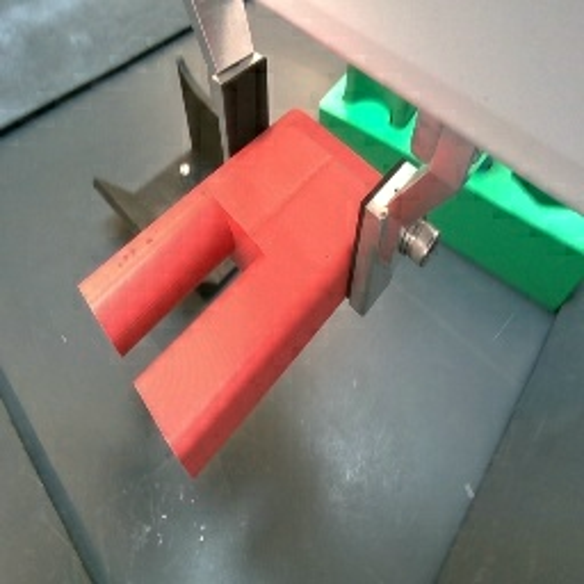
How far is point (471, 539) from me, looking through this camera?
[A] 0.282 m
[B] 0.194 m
[B]
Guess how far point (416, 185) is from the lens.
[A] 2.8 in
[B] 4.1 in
[B]
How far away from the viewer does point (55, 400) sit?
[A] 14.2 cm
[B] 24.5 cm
[B]
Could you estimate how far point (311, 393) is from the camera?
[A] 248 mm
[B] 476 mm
[A]
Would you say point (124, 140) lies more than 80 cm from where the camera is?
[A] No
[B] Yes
[A]
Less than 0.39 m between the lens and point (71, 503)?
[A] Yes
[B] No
[A]
